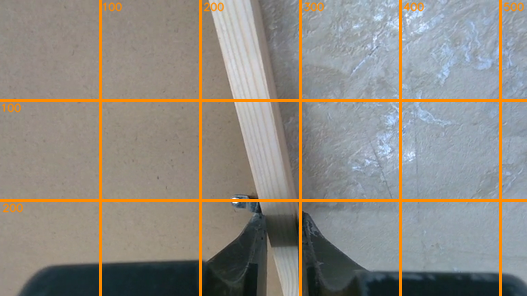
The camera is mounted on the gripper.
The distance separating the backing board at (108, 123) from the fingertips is 3.9 in.
